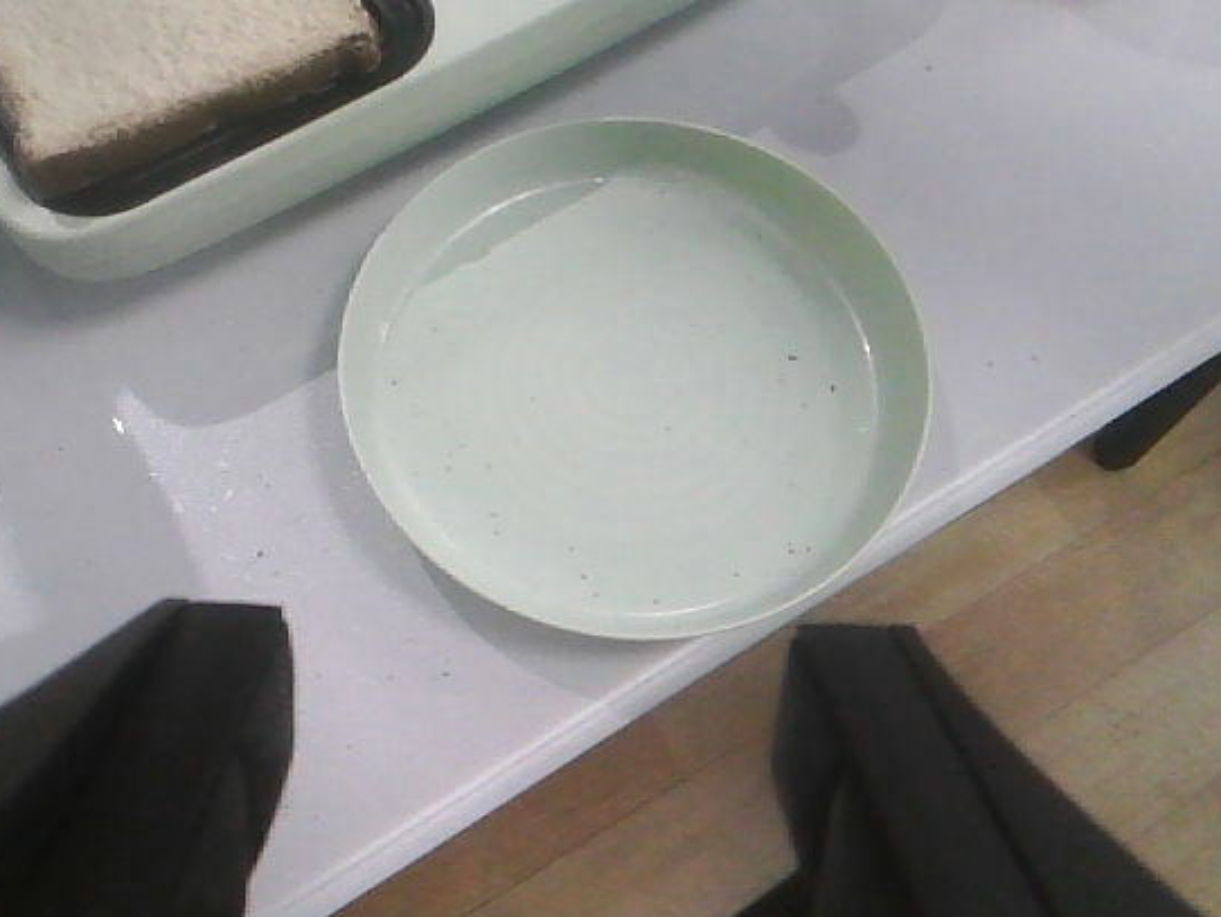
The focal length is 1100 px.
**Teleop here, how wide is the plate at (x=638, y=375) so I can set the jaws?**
18 cm

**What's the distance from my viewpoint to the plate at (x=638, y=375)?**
36 cm

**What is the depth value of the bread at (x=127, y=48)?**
32 cm

